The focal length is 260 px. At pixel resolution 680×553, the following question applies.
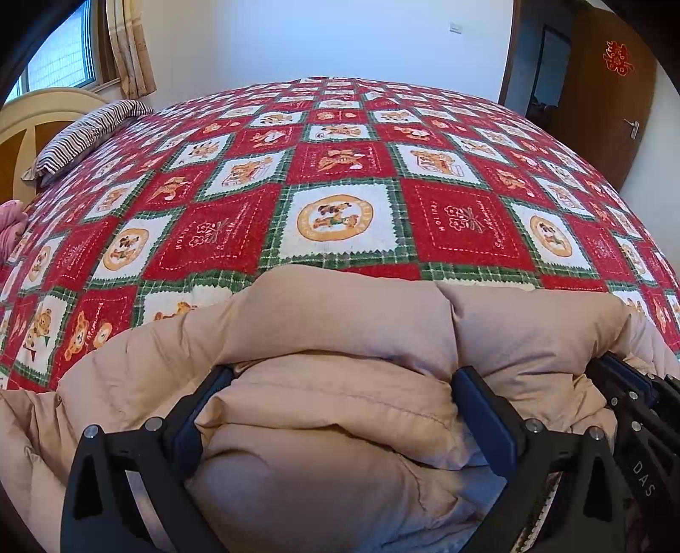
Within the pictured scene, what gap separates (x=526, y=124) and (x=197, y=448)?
0.88m

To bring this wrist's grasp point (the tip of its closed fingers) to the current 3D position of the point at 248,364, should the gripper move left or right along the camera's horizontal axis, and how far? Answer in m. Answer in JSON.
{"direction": "left", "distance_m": 0.035}

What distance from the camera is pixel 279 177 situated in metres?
0.21

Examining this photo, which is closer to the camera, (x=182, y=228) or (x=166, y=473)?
(x=166, y=473)

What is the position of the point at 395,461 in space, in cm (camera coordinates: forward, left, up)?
(7.0, -1.7, -5.4)

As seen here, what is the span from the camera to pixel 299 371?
8.4cm

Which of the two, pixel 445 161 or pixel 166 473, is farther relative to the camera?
pixel 445 161

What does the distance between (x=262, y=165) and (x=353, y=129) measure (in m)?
0.14

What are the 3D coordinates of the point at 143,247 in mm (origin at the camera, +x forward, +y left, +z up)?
(167, 163, 37)

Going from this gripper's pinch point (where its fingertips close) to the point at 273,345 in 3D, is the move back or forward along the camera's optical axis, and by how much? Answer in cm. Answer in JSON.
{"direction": "back", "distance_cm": 4.0}

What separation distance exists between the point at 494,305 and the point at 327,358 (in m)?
0.07

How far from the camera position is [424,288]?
0.11m

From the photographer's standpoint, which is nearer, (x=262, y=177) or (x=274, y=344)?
(x=274, y=344)

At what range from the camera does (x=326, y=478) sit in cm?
6.2

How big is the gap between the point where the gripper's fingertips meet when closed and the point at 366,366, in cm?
4.5

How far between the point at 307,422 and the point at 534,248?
19.8cm

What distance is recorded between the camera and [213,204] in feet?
0.63

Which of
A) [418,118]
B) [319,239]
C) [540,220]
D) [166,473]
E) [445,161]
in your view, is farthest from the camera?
[418,118]

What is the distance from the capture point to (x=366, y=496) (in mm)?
61

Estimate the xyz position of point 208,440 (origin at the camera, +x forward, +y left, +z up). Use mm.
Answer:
(69, 45, -49)

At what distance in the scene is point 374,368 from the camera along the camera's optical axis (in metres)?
0.09

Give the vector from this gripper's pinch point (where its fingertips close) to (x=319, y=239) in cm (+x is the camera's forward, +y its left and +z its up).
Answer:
(2.9, 1.3, 6.8)

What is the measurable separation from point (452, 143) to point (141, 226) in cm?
37.4

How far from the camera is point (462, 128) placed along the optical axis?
1.157ft

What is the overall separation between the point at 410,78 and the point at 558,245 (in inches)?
69.75

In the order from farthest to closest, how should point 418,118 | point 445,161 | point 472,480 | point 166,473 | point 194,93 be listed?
point 194,93, point 418,118, point 445,161, point 472,480, point 166,473

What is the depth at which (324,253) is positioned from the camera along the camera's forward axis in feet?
0.50
